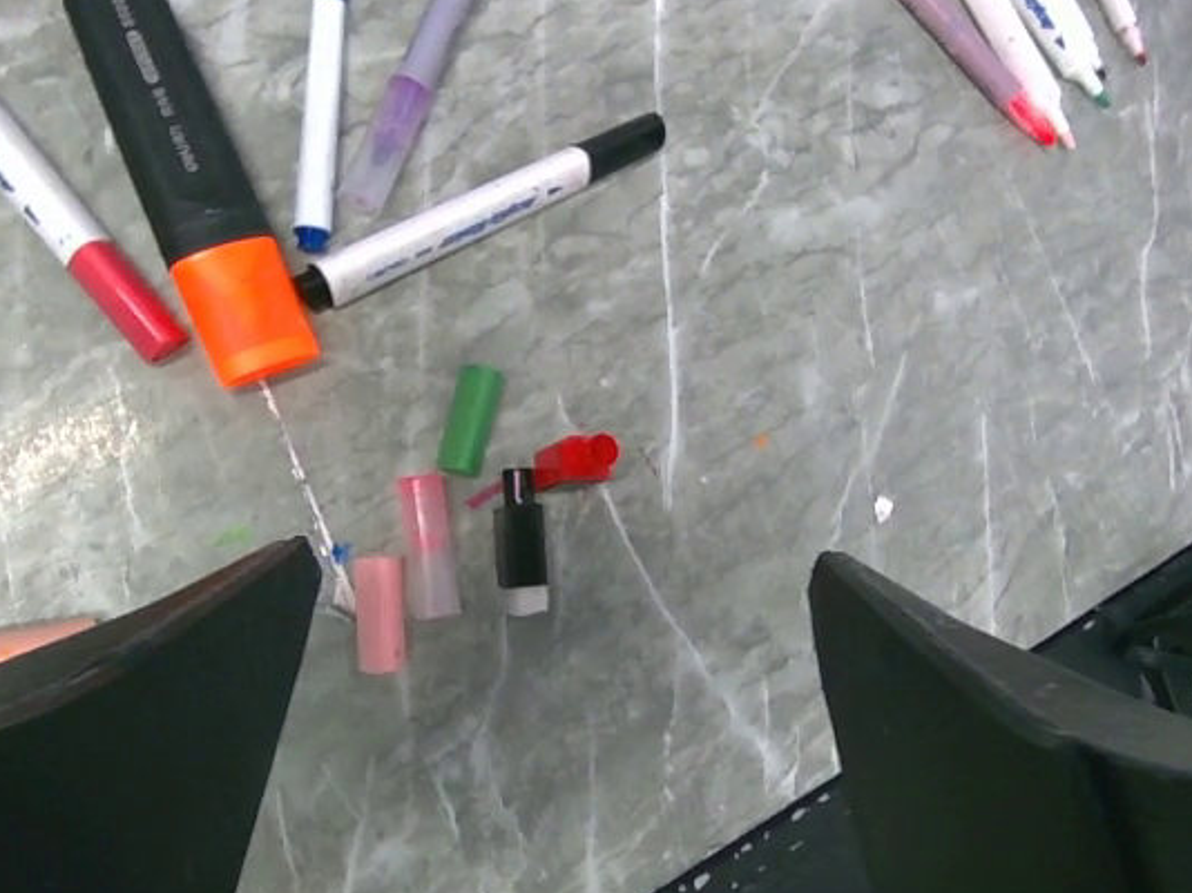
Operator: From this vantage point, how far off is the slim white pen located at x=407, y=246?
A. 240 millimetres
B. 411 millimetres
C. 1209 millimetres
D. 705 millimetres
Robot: A
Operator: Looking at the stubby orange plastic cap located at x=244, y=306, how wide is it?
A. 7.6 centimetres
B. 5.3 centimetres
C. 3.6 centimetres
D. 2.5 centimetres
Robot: D
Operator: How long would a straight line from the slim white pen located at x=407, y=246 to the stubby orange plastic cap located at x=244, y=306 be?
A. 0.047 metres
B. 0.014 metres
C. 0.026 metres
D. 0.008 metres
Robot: A
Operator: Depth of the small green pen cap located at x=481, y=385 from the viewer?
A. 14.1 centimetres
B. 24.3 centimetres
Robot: B
